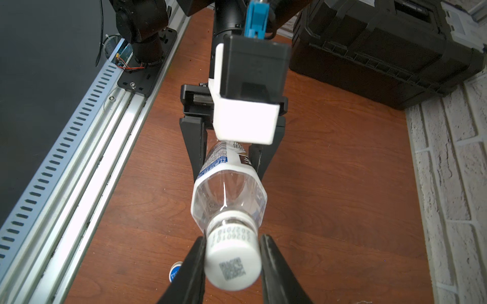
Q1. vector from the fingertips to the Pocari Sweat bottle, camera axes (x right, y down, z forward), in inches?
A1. (-0.2, -0.9, 0.3)

